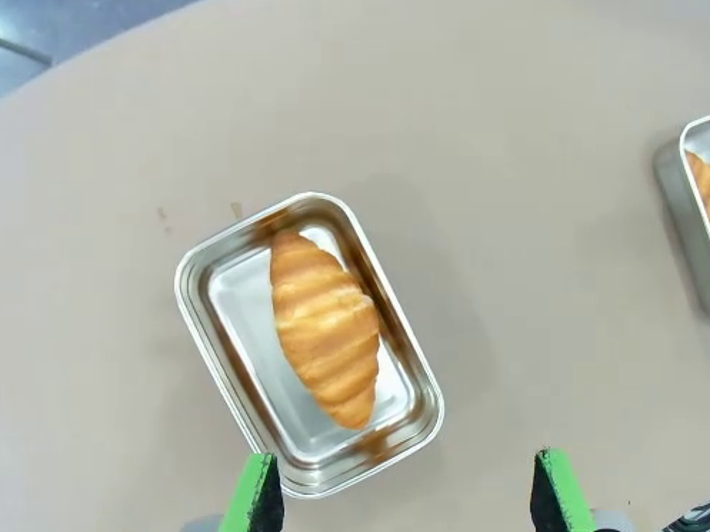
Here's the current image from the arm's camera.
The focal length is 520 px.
Give your best guess for how wide the golden croissant at (325, 315) is. No need to be exact.
7cm.

How long is the golden croissant at (325, 315), as best you can tell? No need to be exact.
12cm.

Tell me the distance from the viewpoint to the golden croissant at (325, 315). No need to be exact.
34cm.

